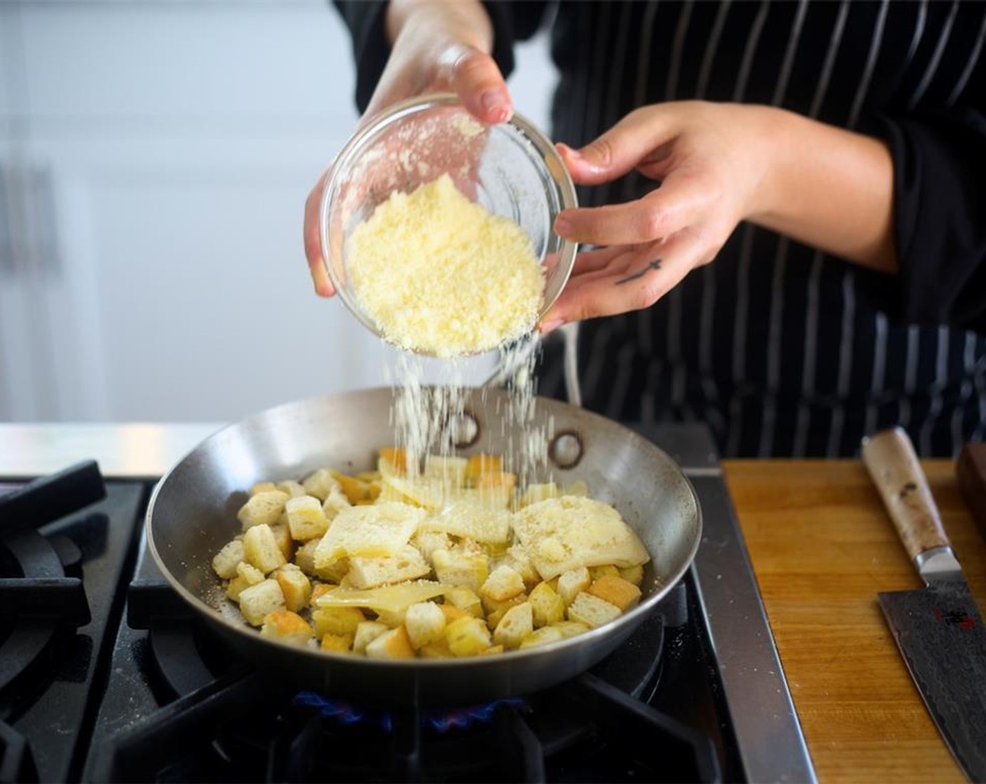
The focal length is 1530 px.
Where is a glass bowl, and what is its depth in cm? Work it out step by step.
Pixel: (470, 164)
Edge pixels: (326, 178), (573, 186)
Apparent size = sqrt((573 - 326)**2 + (186 - 178)**2) = 247 px
Physical size ~ 12.6 cm
Depth = focal length * physical size / apparent size = 1530 * 12.6 / 247 = 78.0 cm
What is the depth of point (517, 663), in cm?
65.1
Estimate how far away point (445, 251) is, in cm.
79.0
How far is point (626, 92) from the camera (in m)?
1.02
